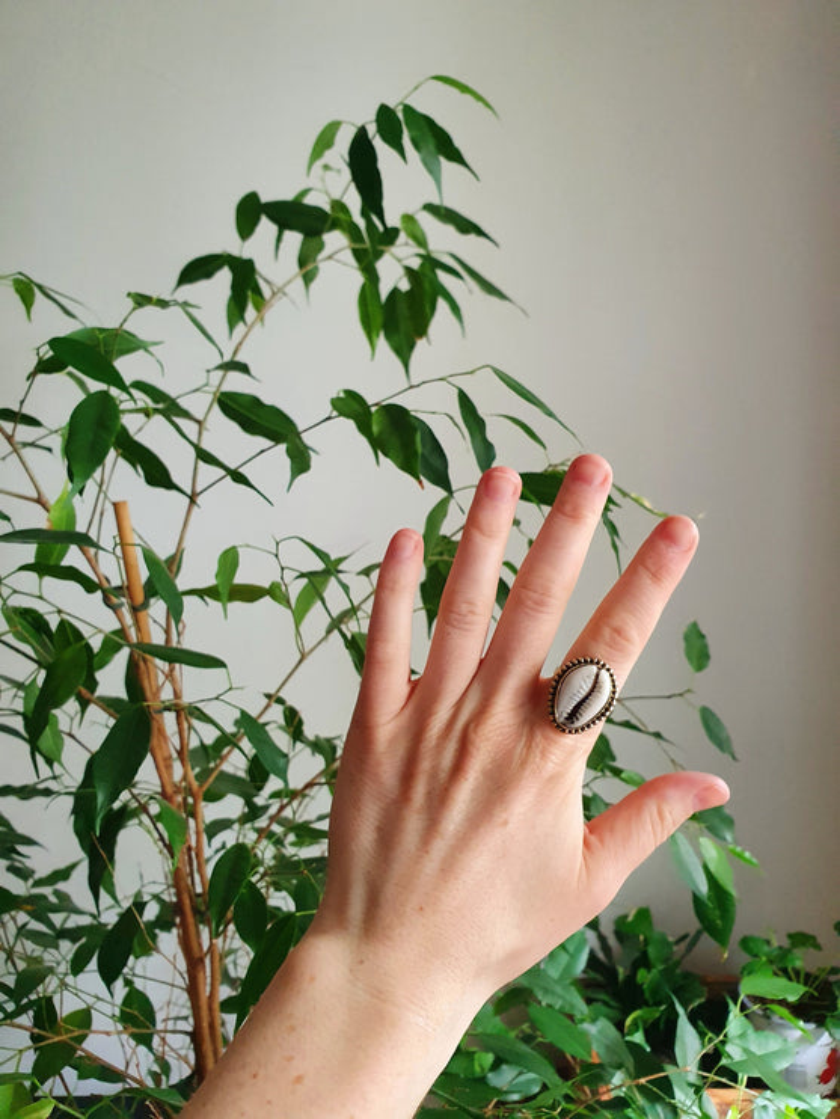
**Question:** Say the depth of the bamboo stake at <177, 800>. Measure in mm. Number only.
**Answer:** 1251

**Question:** Say the depth of the green leaf at <119, 759>. Measure in mm. Number only.
**Answer:** 1013

**Question:** Say the depth of the surface at <570, 911>. Measure in mm. Number only.
**Answer:** 874

**Question:** Say the depth of the surface at <462, 695>. Measure in mm. Number only.
**Answer:** 867

**Question:** Say the depth of the surface at <534, 792>. Measure in mm. Number only.
**Answer:** 858

**Question:** Say the depth of the surface at <407, 790>. Measure in mm. Number only.
**Answer:** 867

**Question:** how far between the bamboo stake at <177, 800> and the surface at <570, 911>
Measure in mm. Number only.
**Answer:** 470

